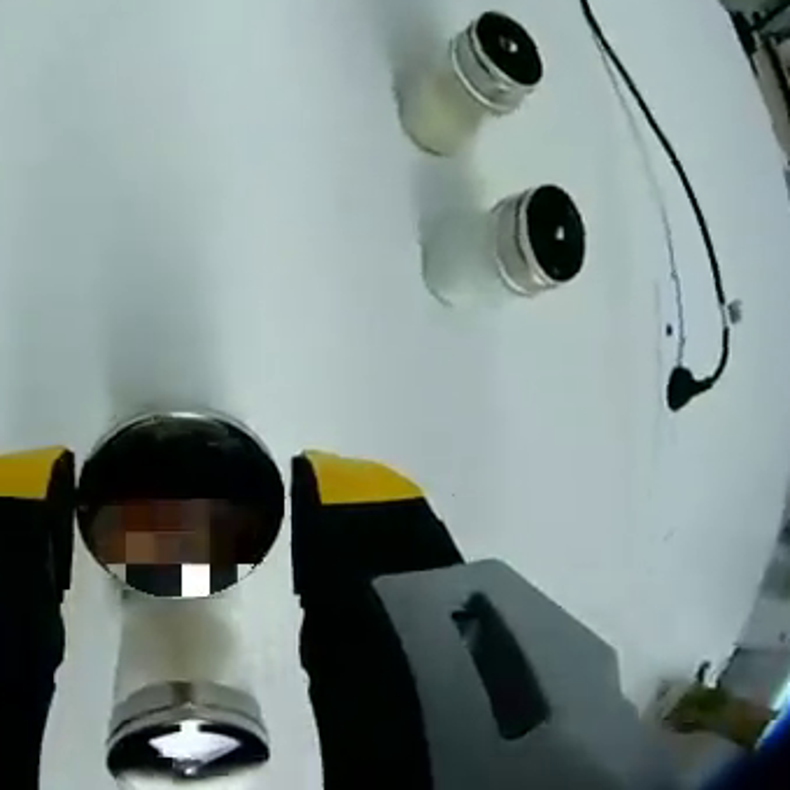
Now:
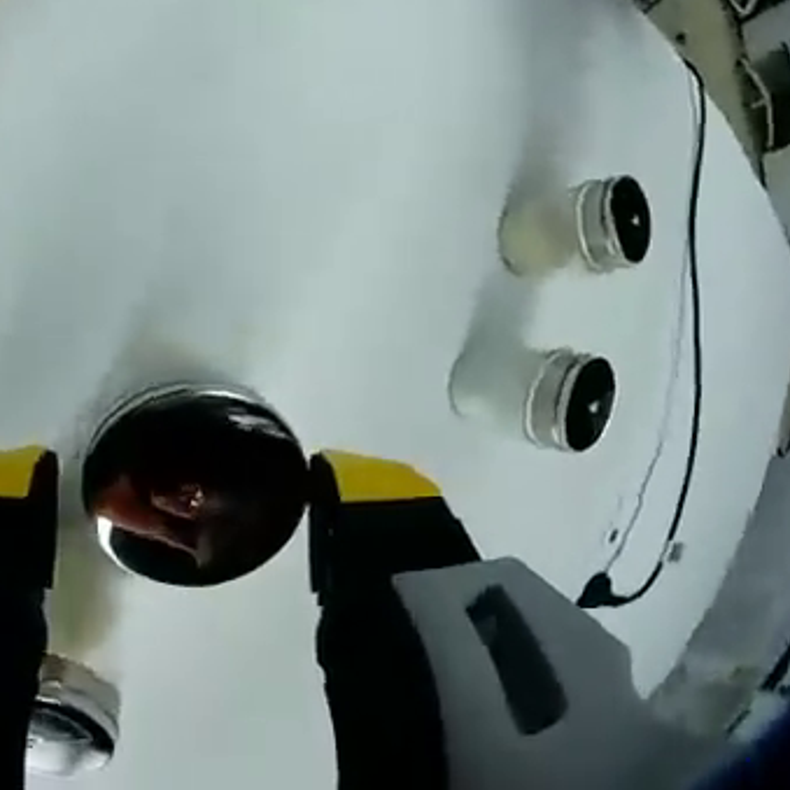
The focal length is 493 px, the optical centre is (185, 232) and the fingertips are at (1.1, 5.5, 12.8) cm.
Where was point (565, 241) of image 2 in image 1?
[463, 100]
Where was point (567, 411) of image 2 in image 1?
[534, 252]
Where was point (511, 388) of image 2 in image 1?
[477, 256]
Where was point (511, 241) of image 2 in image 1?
[419, 127]
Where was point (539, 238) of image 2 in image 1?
[445, 110]
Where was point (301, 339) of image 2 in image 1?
[256, 306]
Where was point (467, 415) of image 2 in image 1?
[451, 300]
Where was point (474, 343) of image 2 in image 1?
[430, 231]
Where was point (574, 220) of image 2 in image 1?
[460, 79]
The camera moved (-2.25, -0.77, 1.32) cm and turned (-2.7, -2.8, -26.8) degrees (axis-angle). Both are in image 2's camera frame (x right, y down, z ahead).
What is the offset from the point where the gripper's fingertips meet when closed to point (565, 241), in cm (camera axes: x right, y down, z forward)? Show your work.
In image 1: (463, 100)
Lens distortion: too large to triangulate
Depth ≈ 19.4 cm
Right of the camera ≈ 19.2 cm
Down from the camera ≈ 0.4 cm
From the fingertips = (right, down, depth) - fingertips = (19.2, 0.4, 19.4) - (1.1, 5.5, 12.8) = (18.1, -5.1, 6.6) cm
Is that point where the fingertips would close? no
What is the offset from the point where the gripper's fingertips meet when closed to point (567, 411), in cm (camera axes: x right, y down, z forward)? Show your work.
In image 1: (534, 252)
Lens distortion: too large to triangulate
Depth ≈ 14.6 cm
Right of the camera ≈ 15.6 cm
Down from the camera ≈ 7.3 cm
From the fingertips = (right, down, depth) - fingertips = (15.6, 7.3, 14.6) - (1.1, 5.5, 12.8) = (14.5, 1.8, 1.8) cm
Is that point where the fingertips would close? no
